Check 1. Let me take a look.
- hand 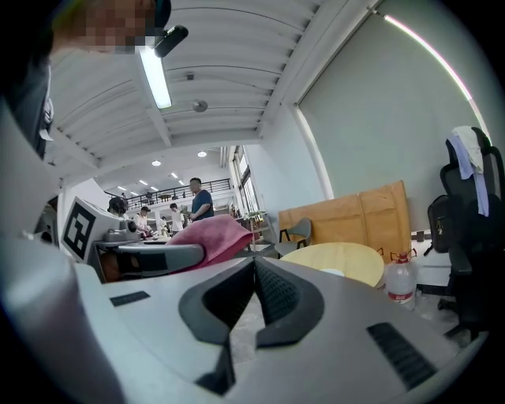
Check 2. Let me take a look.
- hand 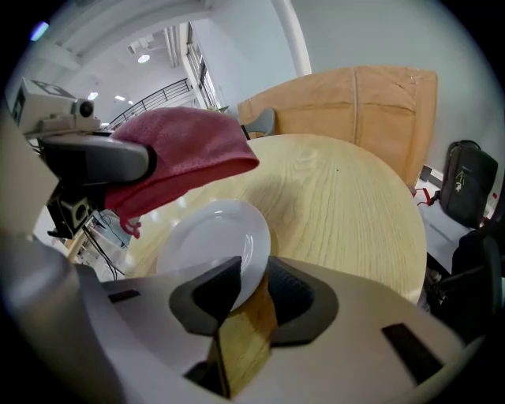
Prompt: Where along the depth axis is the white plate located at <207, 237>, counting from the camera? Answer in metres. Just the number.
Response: 0.15

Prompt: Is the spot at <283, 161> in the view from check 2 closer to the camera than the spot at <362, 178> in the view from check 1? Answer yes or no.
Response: Yes

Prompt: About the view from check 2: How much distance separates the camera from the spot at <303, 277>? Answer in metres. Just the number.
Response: 0.07

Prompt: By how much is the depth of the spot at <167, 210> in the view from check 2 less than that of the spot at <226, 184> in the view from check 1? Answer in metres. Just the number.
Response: 4.71

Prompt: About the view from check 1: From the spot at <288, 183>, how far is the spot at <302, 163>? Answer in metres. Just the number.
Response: 0.53

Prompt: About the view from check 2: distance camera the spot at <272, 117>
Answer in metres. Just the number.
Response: 1.04

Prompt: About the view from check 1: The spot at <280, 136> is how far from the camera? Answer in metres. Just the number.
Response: 2.09

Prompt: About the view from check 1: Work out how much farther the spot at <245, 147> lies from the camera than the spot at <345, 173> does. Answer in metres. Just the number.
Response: 2.70

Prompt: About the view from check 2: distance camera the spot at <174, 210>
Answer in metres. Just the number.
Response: 0.23

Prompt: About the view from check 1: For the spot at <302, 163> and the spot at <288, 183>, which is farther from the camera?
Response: spot at <288, 183>

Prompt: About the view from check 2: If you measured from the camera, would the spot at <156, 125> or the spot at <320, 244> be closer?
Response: spot at <156, 125>

